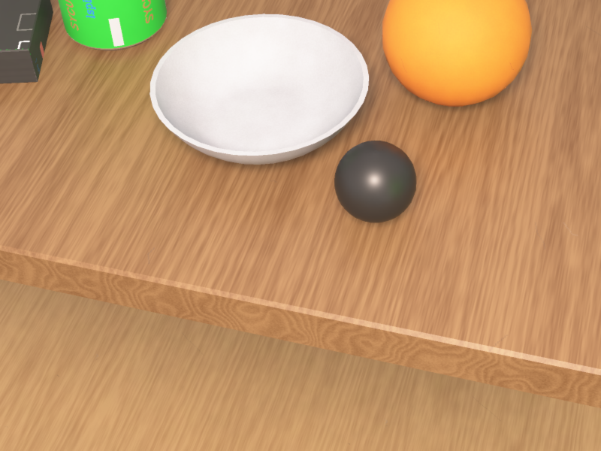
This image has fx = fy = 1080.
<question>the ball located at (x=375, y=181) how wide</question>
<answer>4.1 cm</answer>
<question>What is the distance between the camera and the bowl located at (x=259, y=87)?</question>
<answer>64.5 cm</answer>
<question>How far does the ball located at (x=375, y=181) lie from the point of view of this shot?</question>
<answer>54.1 cm</answer>
